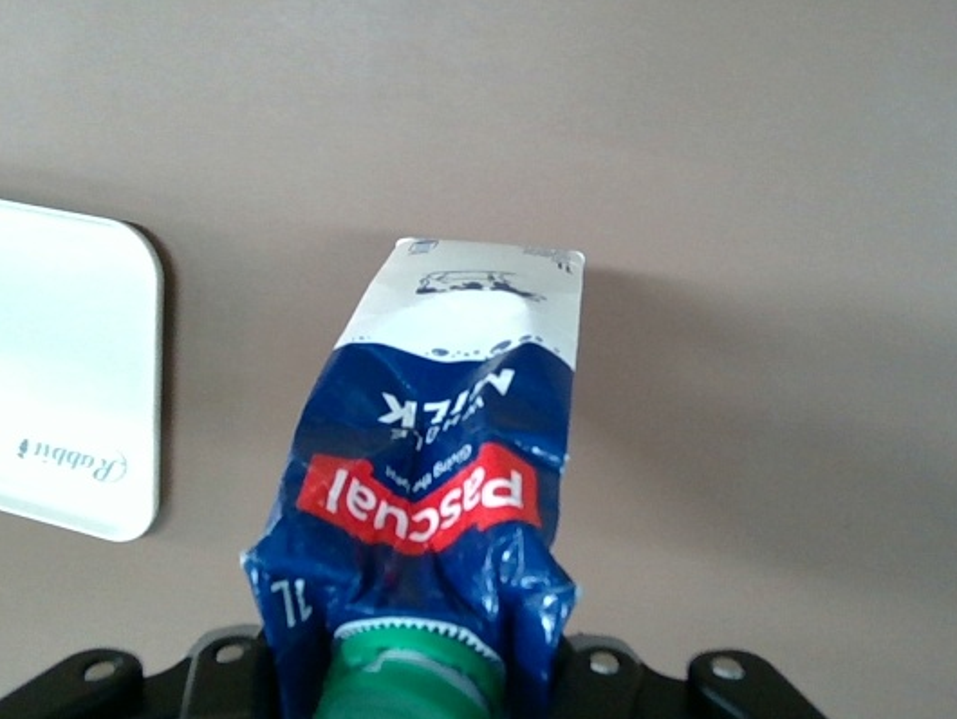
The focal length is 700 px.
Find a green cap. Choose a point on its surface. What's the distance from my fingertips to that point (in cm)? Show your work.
Where the fingertips would meet: pixel (419, 600), depth ≈ 16.4 cm
Green cap: pixel (410, 703), depth ≈ 10.0 cm
Forward = object depth - fingertip depth = 10.0 - 16.4 = -6.4 cm
Right of the fingertips ≈ 0.3 cm
Down from the fingertips ≈ -0.8 cm
Total distance = √(forward² + right² + down²) = √((-6.4)² + 0.3² + (-0.8)²) = 6.5 cm
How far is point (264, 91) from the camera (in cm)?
38.4
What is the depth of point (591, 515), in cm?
40.6
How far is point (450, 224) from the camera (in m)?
0.381
